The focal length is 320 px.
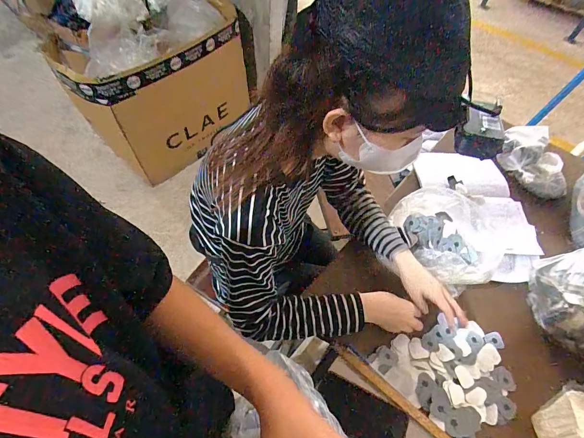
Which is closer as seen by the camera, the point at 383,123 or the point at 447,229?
the point at 383,123

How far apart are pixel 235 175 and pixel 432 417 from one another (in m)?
0.554

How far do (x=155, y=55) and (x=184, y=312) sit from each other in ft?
5.168

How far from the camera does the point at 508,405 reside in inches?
24.04

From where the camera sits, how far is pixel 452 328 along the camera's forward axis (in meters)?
0.680

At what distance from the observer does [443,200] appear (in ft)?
2.621

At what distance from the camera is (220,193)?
1.624ft

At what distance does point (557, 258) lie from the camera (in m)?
0.724

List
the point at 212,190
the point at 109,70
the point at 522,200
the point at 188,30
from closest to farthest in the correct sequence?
the point at 212,190 < the point at 522,200 < the point at 109,70 < the point at 188,30

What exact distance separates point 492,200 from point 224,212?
2.481ft

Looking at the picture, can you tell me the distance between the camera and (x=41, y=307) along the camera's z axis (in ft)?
0.672

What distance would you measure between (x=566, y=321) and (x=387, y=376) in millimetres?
371

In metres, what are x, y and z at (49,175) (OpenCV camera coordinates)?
(-0.190, -0.034, 0.253)

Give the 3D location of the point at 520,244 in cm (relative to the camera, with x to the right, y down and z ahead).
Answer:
(59.5, 6.6, 84.0)

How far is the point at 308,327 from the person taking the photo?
0.636 m

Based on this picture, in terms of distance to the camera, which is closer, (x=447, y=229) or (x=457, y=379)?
(x=457, y=379)

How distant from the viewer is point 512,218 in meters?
0.877

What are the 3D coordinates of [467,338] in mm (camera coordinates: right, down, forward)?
(370, 251, 680)

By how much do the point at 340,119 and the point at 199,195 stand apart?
32.8 cm

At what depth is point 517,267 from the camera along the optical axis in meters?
0.790

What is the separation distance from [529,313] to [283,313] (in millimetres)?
576

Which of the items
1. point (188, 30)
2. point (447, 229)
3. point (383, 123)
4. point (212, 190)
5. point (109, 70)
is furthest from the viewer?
point (188, 30)

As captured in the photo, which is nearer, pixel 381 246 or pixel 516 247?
pixel 381 246
